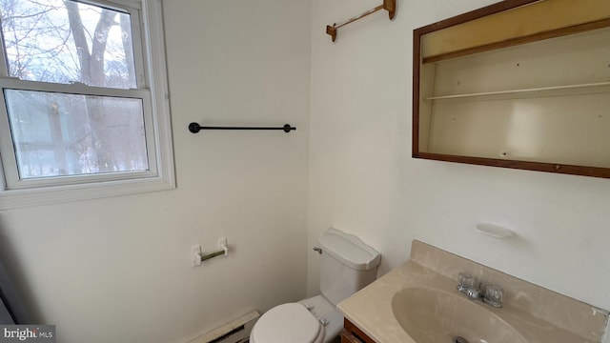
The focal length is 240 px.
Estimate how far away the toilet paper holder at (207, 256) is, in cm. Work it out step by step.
Opposite edges: (193, 257), (228, 247)
Physical size ≈ 22.3 cm
Size in pixels = sqrt((228 - 193)^2 + (257 - 247)^2) = 36 px
Distance from the camera = focal length * physical size / size in pixels = 240 * 22.3 / 36 = 148.7 cm
